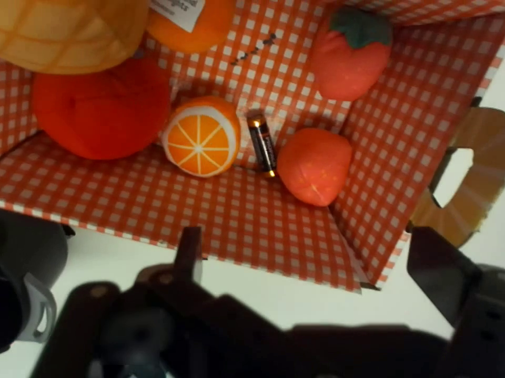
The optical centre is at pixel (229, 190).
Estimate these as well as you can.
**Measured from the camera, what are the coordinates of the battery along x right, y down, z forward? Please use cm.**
[2.5, -3.4, 29.2]

